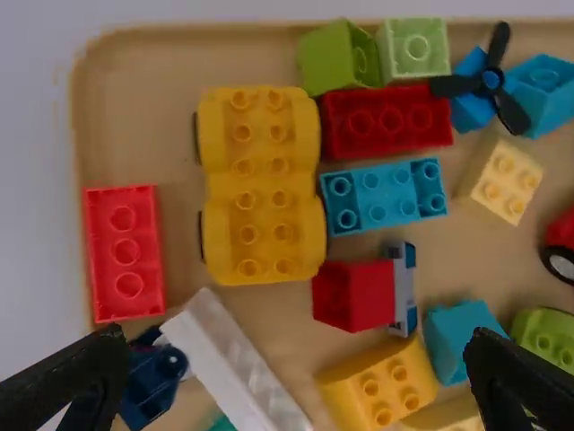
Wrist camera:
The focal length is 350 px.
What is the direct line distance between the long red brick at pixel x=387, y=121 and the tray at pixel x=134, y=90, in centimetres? 13.4 centimetres
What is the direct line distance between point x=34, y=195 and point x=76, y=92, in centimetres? 5.6 centimetres
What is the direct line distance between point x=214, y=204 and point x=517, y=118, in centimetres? 16.8 centimetres
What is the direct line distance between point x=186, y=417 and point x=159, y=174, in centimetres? 12.7 centimetres
